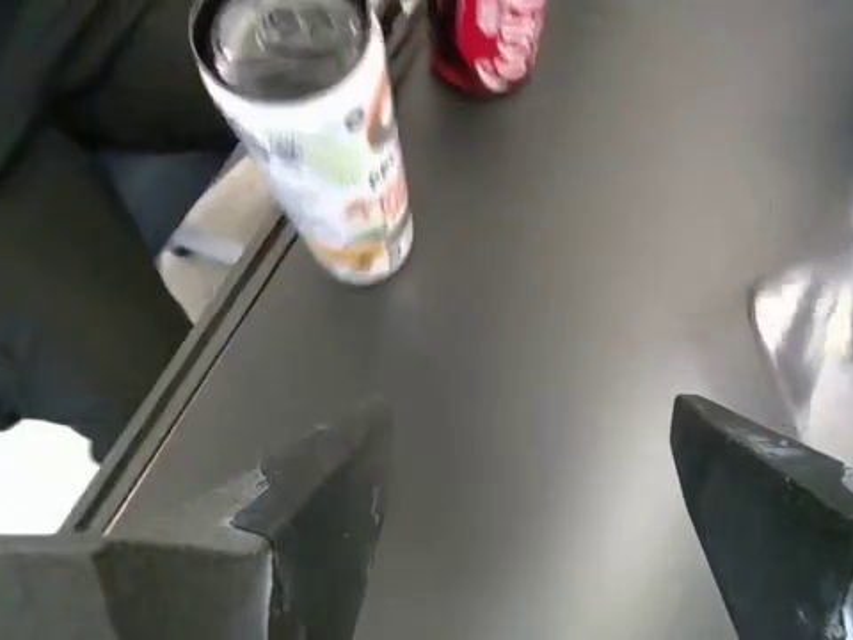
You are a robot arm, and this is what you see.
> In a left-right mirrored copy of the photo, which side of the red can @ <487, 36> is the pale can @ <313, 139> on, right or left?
right
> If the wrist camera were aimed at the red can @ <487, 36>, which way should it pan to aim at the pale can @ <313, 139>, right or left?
left
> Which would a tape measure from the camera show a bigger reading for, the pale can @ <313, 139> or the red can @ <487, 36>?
the red can
